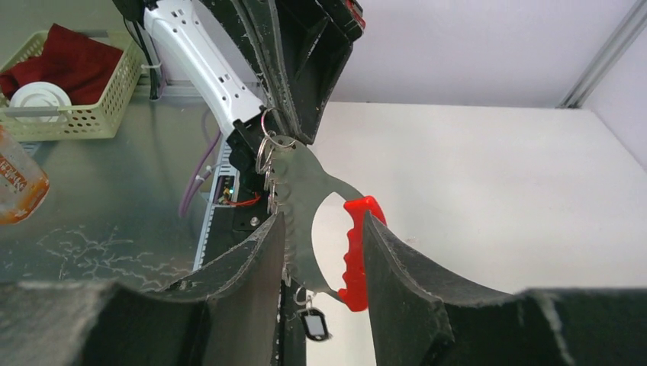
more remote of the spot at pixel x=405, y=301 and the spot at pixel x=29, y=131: the spot at pixel x=29, y=131
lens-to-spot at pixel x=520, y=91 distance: 827 mm
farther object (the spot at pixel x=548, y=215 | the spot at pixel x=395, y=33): the spot at pixel x=395, y=33
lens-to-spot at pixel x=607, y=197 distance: 619 mm
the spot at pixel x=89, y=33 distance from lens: 739 mm
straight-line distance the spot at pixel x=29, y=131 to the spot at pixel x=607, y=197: 1081 mm
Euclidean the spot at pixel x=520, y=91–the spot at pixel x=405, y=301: 930 mm
